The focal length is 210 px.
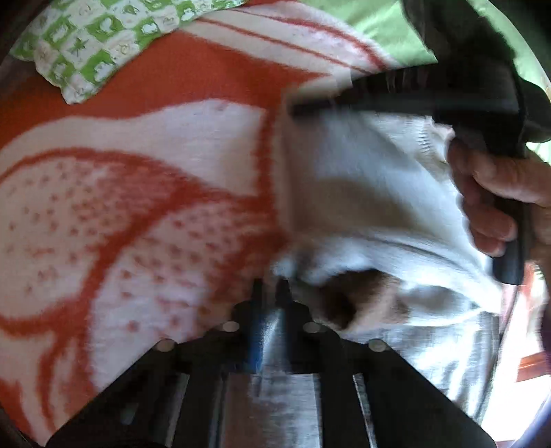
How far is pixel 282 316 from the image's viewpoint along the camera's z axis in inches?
3.50

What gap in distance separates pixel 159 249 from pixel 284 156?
0.108m

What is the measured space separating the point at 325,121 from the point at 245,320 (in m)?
0.155

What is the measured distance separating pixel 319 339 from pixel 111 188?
0.497 ft

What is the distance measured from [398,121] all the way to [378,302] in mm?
194

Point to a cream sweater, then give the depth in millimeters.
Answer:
[361,165], 150 millimeters

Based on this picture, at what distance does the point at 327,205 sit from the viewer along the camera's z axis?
0.136 metres

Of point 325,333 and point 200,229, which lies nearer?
point 325,333

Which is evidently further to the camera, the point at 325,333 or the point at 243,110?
the point at 243,110

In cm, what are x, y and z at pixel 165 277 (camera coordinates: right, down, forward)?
(-6.3, 3.0, 10.8)

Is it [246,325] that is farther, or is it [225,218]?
[225,218]

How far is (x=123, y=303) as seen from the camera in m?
0.095

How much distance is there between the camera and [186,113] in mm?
144

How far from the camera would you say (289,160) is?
0.495 ft

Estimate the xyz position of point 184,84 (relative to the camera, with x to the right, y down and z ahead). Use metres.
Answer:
(-0.083, -0.130, 0.152)

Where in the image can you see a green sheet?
(385, 20)

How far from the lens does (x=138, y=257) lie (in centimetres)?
10.6

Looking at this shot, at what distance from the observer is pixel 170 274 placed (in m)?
0.109

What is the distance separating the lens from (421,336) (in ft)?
0.404

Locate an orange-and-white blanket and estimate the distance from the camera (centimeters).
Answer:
(136,206), 11.4 centimeters

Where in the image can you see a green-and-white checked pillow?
(102, 44)
